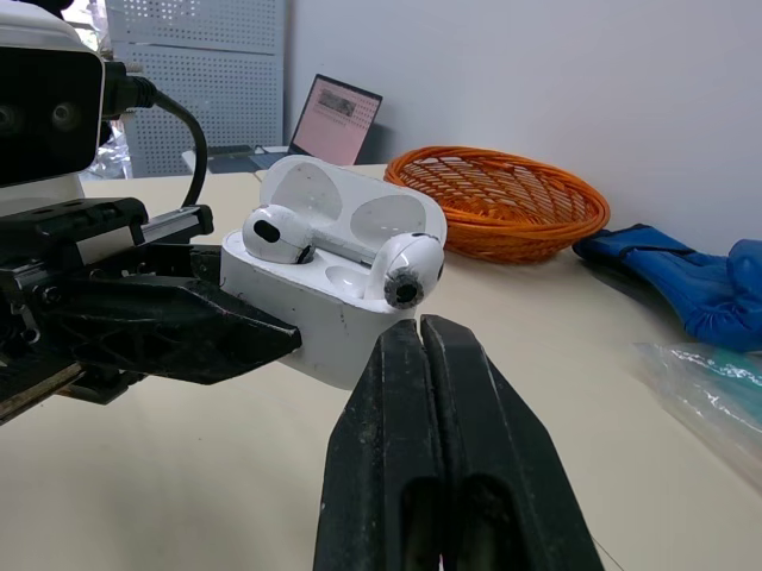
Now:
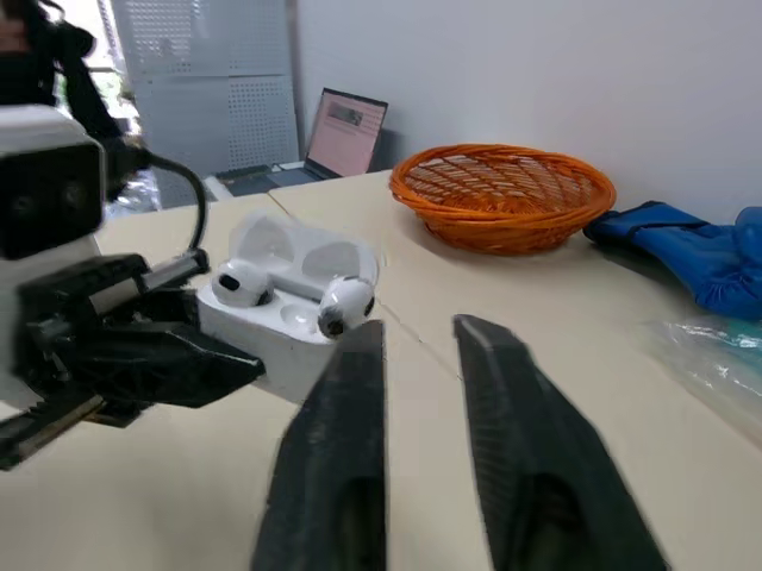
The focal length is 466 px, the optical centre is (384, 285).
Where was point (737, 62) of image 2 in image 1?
[741, 96]
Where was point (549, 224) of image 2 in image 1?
[545, 235]
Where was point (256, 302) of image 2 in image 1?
moved
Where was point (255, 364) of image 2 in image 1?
moved
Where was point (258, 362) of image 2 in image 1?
moved
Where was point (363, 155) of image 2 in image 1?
[352, 146]
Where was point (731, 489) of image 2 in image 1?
[719, 522]
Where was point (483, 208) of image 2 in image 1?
[476, 213]
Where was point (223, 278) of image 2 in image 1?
moved
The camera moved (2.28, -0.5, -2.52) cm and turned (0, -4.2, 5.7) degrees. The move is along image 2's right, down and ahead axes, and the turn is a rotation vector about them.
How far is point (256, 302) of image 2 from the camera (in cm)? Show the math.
Same point in image 1: it moved, so can't triangulate
Depth ≈ 15.9 cm
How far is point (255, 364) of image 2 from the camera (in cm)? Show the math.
Same point in image 1: it moved, so can't triangulate
Depth ≈ 15.5 cm
